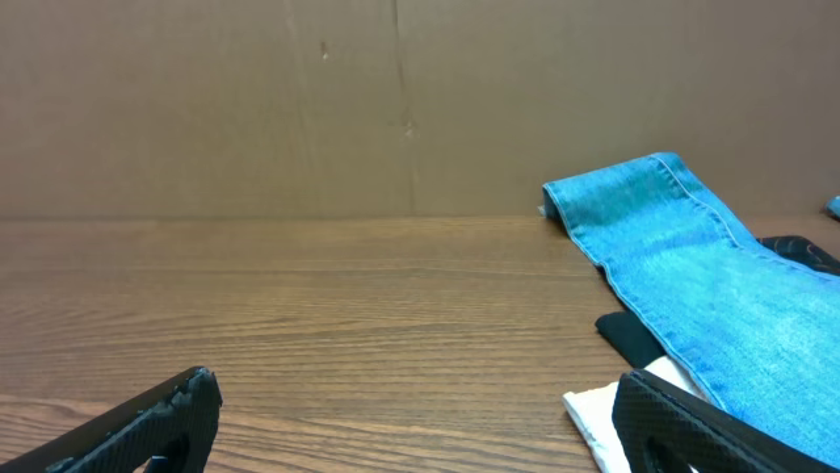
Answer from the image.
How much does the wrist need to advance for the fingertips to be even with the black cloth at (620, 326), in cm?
~23.4 centimetres
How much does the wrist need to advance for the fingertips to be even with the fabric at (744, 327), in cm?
~19.0 centimetres
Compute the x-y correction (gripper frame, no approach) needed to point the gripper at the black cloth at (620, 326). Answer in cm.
right: 17.7 centimetres and down: 15.6 centimetres
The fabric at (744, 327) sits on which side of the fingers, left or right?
right
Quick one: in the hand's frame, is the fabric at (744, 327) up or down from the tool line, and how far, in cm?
down: 12.5 centimetres
